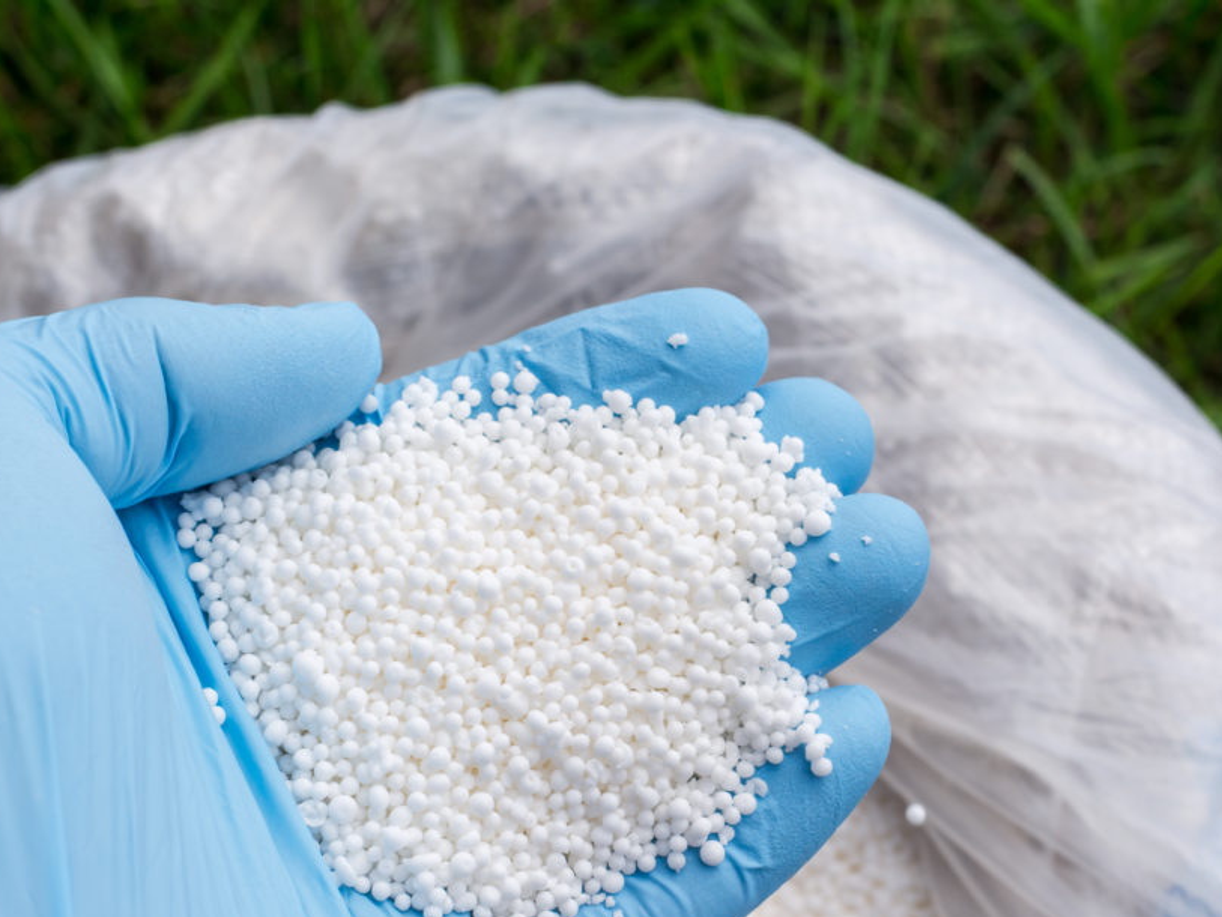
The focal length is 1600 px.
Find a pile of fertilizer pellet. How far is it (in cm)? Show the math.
Location: (516, 638)
Edges: (220, 647), (792, 633)
Apparent span = sqrt((792 - 220)^2 + (647 - 633)^2) = 572 px
Actual span: about 8.7 cm
Depth = focal length * actual span / apparent span = 1600 * 8.7 / 572 = 24.3 cm
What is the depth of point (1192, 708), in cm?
28.4
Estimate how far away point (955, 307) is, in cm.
30.4
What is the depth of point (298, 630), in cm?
24.0
